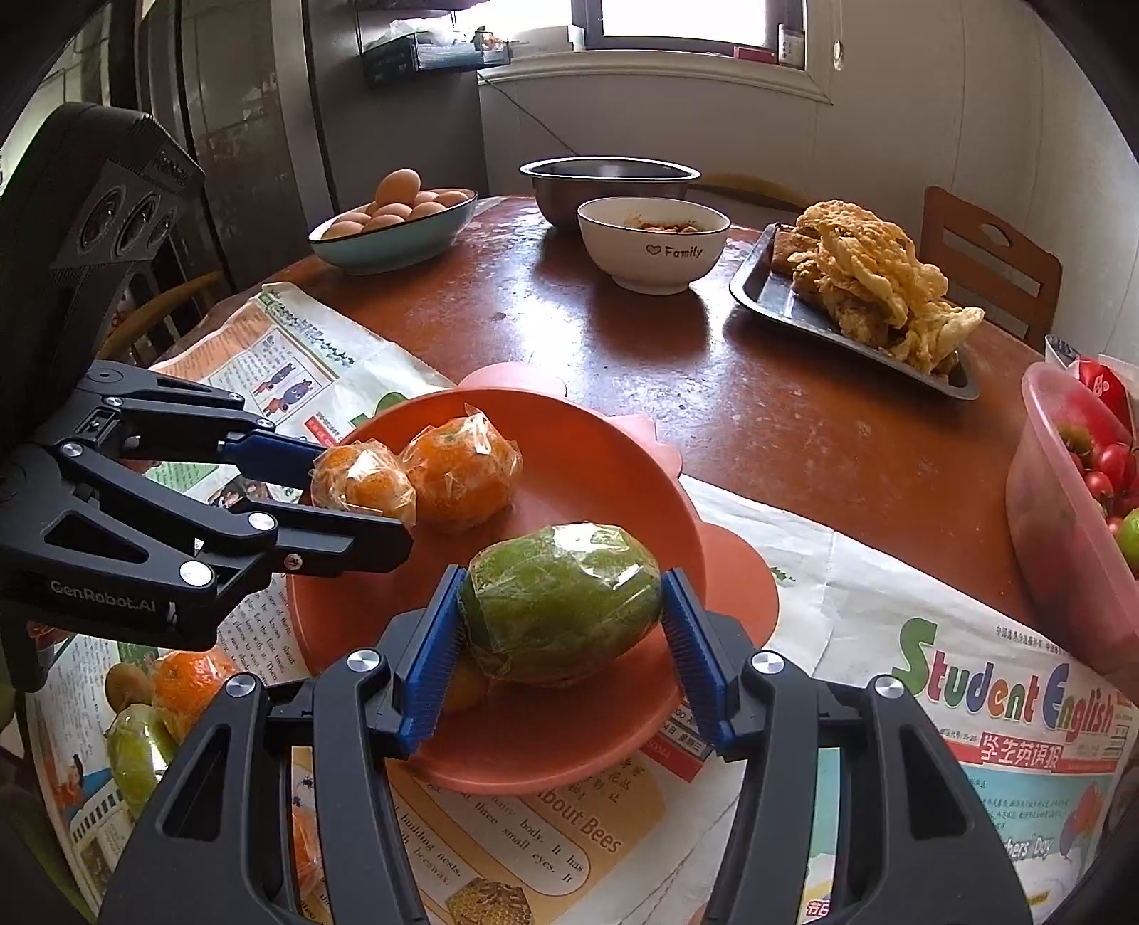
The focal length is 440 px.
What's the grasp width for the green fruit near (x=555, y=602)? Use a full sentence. The green fruit near (x=555, y=602) is approximately 5.0 centimetres in width.
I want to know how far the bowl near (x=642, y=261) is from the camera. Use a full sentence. Measured from the camera, the bowl near (x=642, y=261) is 26.5 centimetres away.
